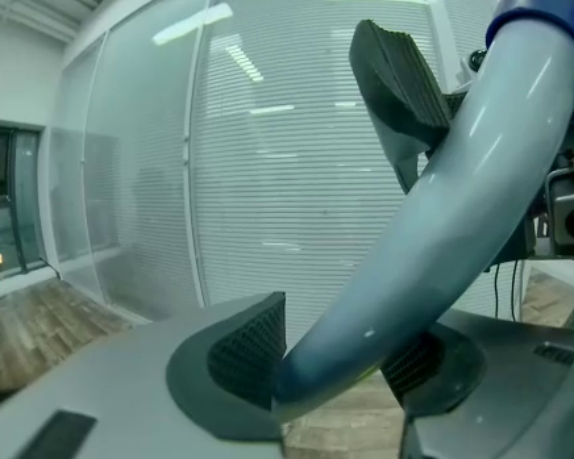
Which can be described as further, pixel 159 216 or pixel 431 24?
pixel 159 216

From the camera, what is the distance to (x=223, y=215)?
0.93 m

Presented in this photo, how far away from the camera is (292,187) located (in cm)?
80.6

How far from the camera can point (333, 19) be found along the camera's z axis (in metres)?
0.58

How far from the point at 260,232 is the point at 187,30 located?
123.3 cm

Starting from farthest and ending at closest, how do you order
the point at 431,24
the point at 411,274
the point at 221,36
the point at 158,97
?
the point at 158,97 → the point at 221,36 → the point at 431,24 → the point at 411,274

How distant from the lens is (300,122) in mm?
735

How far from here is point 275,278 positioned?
3.046 feet

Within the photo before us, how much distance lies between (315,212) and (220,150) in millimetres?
518

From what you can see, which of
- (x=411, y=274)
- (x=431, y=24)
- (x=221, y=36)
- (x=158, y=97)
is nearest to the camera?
(x=411, y=274)

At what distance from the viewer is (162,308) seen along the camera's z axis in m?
1.23

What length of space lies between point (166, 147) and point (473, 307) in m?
1.75

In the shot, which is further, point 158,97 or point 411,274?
point 158,97

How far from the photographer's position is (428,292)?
0.178 feet

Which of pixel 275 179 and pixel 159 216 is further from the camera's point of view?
pixel 159 216

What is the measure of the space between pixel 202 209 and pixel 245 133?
422mm

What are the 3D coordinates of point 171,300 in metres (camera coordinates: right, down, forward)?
(-0.713, 0.448, 1.175)

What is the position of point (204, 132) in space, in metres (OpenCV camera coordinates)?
(-0.409, -0.449, 0.865)

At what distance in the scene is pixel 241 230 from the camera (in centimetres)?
92.1

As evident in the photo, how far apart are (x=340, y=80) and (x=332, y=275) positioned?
835 mm

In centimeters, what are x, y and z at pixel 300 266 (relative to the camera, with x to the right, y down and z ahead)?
(5.9, 16.3, 87.9)

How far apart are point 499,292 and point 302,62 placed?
1457 mm

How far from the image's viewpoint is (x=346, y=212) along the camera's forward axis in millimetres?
767
